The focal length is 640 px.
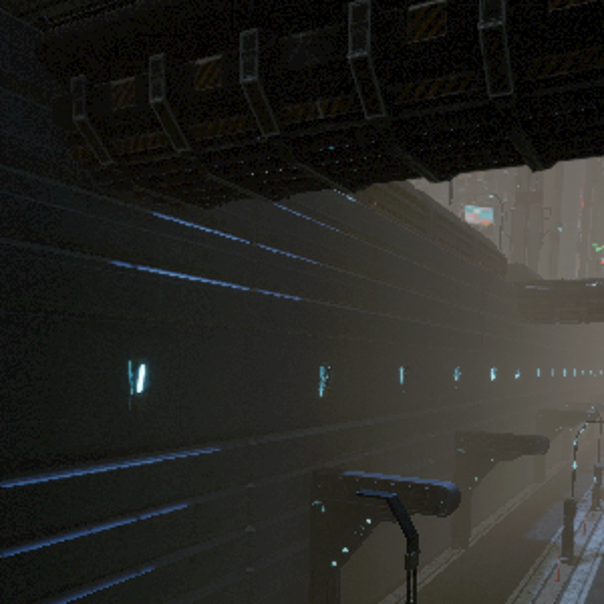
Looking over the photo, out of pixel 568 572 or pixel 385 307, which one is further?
pixel 568 572

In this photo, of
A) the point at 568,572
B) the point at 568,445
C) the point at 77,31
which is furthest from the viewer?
the point at 568,445

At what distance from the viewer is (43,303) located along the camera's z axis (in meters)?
9.24

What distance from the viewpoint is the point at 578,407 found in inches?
2004

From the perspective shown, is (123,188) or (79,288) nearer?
(79,288)

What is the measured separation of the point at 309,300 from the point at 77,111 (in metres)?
7.57

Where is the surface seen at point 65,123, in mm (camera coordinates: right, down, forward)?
(-3185, -2282, 9553)

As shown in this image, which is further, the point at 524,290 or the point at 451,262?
the point at 524,290

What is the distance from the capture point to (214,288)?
41.1 ft

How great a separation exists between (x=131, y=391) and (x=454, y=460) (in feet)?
59.5

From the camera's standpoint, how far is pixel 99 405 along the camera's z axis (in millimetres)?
10170

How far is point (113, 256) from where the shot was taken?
10.7m

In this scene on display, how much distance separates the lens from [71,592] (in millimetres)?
9199

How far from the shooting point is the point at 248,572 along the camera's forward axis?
13155 millimetres

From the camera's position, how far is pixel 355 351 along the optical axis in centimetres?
1821

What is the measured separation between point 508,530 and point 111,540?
2348 centimetres

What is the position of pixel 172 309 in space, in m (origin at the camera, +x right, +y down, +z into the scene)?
(-2.23, 0.21, 11.46)

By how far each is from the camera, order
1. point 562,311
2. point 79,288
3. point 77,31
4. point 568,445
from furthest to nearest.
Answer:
point 568,445
point 562,311
point 79,288
point 77,31

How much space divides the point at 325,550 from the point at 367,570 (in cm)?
453

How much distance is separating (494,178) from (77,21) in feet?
239

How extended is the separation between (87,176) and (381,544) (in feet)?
48.0

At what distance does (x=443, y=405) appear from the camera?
1015 inches

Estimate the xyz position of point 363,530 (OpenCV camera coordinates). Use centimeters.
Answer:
(149, 553, 1476)
